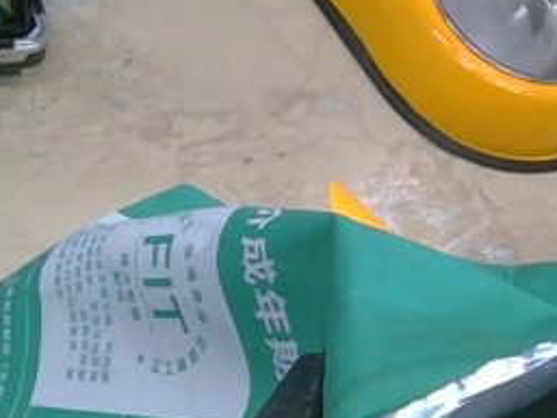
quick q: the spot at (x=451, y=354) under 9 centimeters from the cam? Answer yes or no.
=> No.
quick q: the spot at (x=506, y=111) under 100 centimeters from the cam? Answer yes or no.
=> Yes.
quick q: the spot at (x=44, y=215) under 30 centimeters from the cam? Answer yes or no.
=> No.
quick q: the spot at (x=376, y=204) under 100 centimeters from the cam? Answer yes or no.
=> Yes.
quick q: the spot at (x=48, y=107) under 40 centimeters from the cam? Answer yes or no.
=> No.
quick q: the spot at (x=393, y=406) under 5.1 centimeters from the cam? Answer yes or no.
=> No.
